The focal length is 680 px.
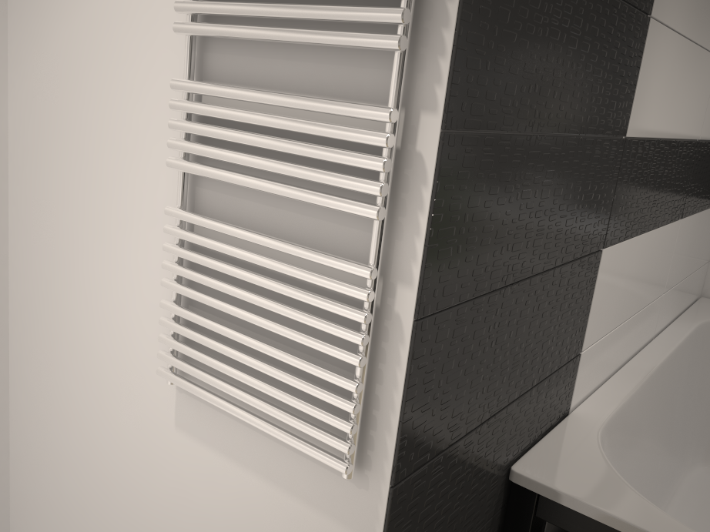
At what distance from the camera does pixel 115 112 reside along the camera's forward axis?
4.53ft

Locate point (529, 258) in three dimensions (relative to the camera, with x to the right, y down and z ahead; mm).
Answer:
(338, -15, 1323)

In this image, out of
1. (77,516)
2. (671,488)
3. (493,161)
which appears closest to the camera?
(493,161)

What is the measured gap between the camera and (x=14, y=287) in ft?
5.68

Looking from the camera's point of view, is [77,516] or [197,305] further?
[77,516]

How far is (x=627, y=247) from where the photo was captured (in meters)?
1.92

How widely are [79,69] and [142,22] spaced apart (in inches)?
9.1

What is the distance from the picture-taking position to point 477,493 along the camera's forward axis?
1406mm

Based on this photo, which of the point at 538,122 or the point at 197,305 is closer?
the point at 538,122

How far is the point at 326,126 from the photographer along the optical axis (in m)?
1.00

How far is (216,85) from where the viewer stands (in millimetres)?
1126

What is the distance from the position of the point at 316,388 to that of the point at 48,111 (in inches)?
37.1

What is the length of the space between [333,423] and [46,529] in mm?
1150

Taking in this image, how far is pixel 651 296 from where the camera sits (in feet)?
7.67

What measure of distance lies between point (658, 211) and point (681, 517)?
4.00 feet

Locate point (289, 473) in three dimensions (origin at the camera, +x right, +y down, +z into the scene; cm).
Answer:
(-12, 37, 122)

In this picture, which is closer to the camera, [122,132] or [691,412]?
[122,132]

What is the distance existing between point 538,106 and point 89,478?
1.31m

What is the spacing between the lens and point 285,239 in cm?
115

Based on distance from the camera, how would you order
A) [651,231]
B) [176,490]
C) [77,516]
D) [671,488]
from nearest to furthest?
[176,490]
[77,516]
[651,231]
[671,488]

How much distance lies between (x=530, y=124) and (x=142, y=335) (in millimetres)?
882

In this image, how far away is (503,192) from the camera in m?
1.15

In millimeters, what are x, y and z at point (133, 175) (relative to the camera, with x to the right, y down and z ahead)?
(-447, -182, 1374)
